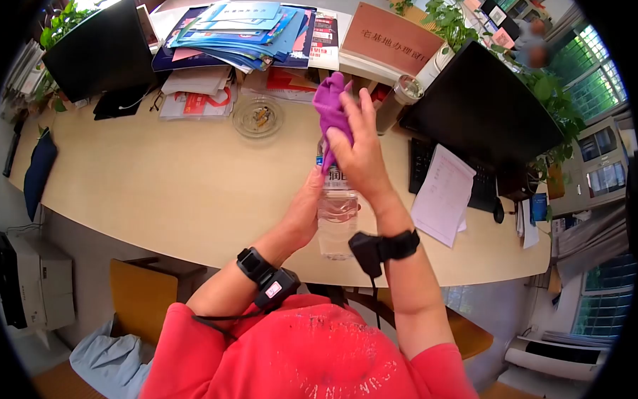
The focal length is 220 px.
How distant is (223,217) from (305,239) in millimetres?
273

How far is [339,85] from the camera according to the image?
0.929ft

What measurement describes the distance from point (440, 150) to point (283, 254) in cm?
54.4

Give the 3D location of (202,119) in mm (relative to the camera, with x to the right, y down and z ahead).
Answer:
(-309, -215, 494)

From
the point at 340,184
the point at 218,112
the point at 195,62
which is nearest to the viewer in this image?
the point at 340,184

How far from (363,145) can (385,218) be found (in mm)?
97

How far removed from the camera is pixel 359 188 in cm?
27.0

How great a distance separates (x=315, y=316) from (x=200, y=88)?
58.3 cm

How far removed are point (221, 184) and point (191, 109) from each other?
25.0cm

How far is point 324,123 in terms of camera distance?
28.5cm

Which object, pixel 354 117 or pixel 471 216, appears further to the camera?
pixel 471 216

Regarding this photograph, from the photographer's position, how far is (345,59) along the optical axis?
1.407 ft

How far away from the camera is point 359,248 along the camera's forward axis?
0.952 ft

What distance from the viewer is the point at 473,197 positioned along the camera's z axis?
601mm

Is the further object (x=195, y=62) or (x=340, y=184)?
(x=195, y=62)

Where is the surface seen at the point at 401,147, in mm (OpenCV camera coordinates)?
(250, -158, 614)

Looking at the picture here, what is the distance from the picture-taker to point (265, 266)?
286 millimetres

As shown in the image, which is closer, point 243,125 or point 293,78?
point 243,125

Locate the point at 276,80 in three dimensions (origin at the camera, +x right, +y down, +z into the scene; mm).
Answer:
(-124, -350, 563)

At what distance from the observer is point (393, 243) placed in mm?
276

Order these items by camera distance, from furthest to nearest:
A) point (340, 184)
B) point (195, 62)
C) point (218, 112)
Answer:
point (218, 112), point (195, 62), point (340, 184)

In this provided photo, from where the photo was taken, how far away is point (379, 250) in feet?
0.939

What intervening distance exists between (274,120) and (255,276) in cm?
40.6
